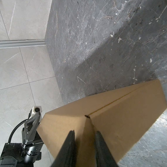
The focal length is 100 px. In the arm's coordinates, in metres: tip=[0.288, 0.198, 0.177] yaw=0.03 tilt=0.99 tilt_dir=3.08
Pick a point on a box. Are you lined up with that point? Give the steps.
Box: pixel (126, 115)
Going straight down, the gripper lands at: (93, 130)
Offset right in the image ≈ 0.004 m
Offset up in the image ≈ -0.004 m
Image right, in the arm's axes = (cos(yaw), sin(yaw)) = (cos(0.03), sin(0.03)) = (1.000, 0.030)
Image up, in the arm's axes = (-sin(yaw), cos(yaw)) = (-0.030, 1.000)
Move = offset right × image right + offset up × image up = 0.004 × (1.000, 0.030) + (-0.004) × (-0.030, 1.000) = (0.004, -0.004) m
Goal = tip + move = (0.288, 0.198) + (0.004, -0.004) = (0.292, 0.194) m
Distance to move = √(0.004² + (-0.004)²) = 0.006 m
Lined up (within 0.02 m)? 0.006 < 0.02, so yes
